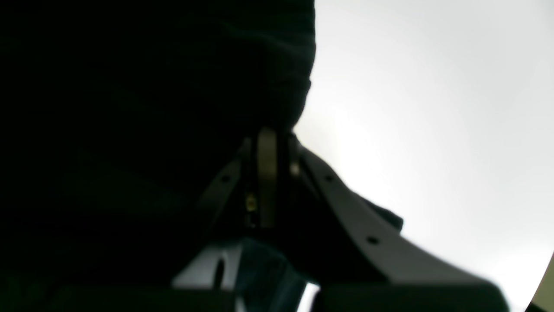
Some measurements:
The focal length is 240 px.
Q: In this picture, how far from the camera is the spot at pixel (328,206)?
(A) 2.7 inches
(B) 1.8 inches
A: (A) 2.7 inches
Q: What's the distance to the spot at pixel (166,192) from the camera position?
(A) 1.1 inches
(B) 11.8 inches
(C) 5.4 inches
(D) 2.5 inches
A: (C) 5.4 inches
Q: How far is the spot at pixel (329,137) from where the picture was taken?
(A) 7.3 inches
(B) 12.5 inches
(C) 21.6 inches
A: (A) 7.3 inches
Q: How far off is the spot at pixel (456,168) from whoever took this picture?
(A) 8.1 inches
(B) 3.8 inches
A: (A) 8.1 inches
